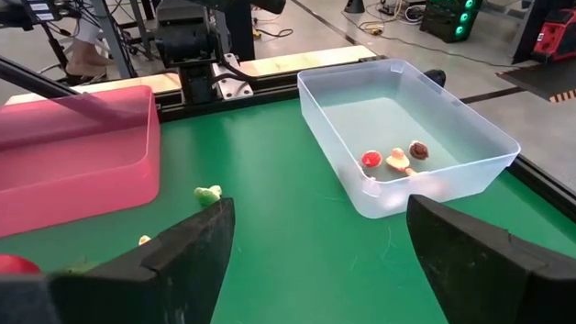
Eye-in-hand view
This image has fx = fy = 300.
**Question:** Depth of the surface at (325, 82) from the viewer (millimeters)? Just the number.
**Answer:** 500

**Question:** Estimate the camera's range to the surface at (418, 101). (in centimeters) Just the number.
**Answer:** 47.9

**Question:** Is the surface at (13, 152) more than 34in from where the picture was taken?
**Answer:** no

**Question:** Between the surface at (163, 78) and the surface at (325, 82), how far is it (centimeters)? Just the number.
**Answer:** 32.6

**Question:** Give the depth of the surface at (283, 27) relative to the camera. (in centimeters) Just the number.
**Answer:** 324.4

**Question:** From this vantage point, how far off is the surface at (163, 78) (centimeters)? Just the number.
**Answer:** 59.4

